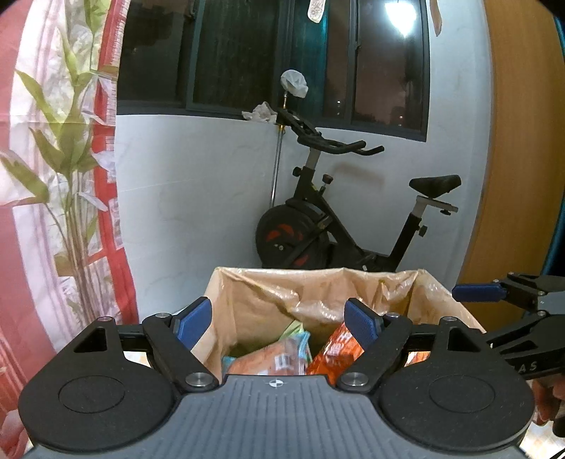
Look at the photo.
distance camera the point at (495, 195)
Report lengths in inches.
22.7 inches
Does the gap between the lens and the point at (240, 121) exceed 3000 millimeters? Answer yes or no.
no
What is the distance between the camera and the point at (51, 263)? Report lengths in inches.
14.7 inches
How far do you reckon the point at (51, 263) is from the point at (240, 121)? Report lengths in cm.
122.3 centimeters
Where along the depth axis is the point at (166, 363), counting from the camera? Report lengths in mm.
65 millimeters
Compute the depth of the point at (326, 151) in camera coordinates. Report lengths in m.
1.060 meters
